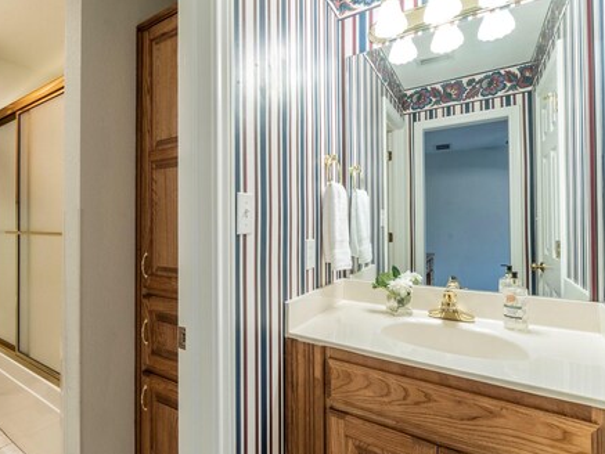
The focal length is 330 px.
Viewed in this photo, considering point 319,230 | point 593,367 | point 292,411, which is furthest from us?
point 319,230

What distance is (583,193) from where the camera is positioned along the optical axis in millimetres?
1247

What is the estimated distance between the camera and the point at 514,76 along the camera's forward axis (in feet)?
4.61

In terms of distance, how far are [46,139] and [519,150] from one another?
7.61 feet

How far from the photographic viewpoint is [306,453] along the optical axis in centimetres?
109

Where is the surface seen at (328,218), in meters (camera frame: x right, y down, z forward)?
(0.10, -0.04, 1.38)

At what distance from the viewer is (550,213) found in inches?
52.8

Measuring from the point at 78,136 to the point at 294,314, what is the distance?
103 centimetres

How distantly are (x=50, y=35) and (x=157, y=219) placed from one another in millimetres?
1584

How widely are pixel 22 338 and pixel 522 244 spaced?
260 centimetres

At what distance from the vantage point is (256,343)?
0.98m

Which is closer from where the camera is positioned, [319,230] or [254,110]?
[254,110]

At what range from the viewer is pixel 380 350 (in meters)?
1.00

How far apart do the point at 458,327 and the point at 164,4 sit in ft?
6.32

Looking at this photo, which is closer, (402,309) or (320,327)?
(320,327)

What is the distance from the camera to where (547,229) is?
4.41ft

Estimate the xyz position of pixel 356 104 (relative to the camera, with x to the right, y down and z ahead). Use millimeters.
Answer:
(252, -600, 1662)

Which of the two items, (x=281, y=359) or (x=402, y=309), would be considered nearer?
(x=281, y=359)

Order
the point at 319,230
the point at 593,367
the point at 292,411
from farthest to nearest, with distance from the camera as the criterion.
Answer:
the point at 319,230 > the point at 292,411 > the point at 593,367

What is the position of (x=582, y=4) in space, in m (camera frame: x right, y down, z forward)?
(0.95, -0.77, 1.25)

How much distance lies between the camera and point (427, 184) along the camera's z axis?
1597 millimetres

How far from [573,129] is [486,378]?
3.16ft

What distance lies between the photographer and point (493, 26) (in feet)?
4.57
